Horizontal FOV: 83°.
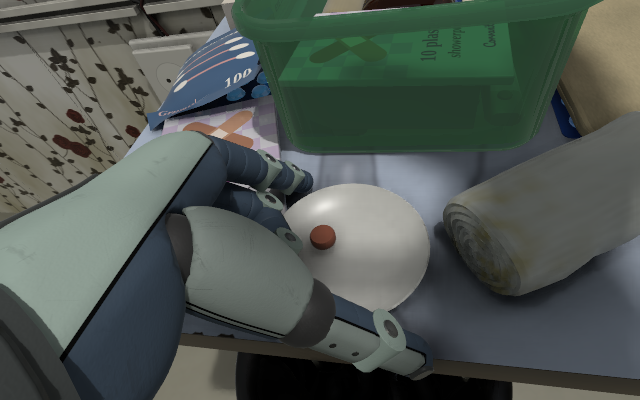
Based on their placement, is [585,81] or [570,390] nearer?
[585,81]

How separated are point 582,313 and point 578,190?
4.4 cm

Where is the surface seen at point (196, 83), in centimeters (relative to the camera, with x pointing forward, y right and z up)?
(25.0, -8.5, 8.0)

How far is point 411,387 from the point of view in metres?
0.539

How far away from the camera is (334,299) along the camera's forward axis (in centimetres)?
10.1

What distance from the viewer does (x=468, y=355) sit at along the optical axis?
0.125 metres

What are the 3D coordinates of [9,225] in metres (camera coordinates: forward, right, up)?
(0.064, -0.055, -0.004)

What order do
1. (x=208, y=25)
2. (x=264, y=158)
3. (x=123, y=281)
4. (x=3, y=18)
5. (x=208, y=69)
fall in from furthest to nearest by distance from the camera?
(x=3, y=18), (x=208, y=25), (x=208, y=69), (x=264, y=158), (x=123, y=281)

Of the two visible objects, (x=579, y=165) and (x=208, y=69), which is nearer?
(x=579, y=165)

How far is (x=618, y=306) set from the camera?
0.127 meters

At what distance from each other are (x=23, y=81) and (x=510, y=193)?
0.690m

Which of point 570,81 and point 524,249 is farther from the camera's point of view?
point 570,81

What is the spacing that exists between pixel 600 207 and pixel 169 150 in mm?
136

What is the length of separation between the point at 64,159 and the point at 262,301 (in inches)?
30.19

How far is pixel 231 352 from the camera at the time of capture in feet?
2.083

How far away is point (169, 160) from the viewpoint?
0.093 meters

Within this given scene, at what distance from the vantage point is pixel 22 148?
676 mm

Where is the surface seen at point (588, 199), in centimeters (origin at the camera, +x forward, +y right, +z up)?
(12.1, 9.0, 0.0)

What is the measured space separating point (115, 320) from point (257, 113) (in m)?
0.192

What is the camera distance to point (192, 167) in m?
0.097

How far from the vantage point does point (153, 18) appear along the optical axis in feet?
1.419

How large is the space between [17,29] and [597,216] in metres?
0.635

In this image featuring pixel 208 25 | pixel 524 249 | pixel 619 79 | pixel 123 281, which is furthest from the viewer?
pixel 208 25
